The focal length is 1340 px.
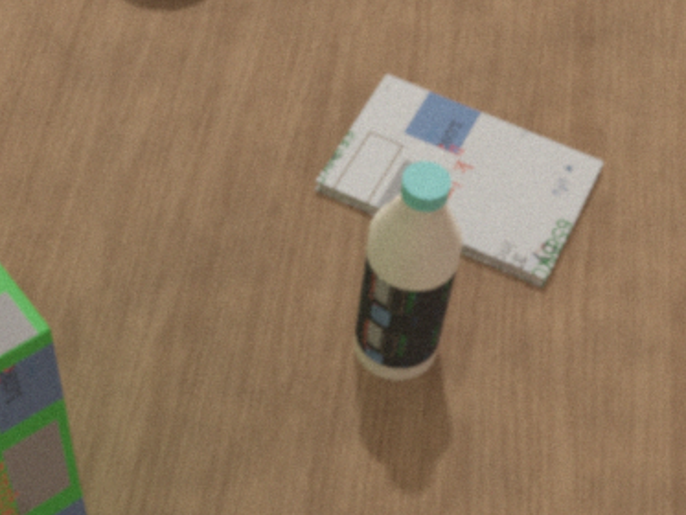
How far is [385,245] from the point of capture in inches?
33.19

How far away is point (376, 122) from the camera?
107.3 centimetres

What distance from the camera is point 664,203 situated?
106.0 cm

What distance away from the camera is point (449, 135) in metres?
1.071

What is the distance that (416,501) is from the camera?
0.893m

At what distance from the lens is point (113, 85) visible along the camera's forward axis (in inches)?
42.99

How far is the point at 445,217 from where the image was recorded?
834mm

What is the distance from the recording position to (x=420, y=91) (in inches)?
43.17

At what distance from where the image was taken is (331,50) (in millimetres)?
1133
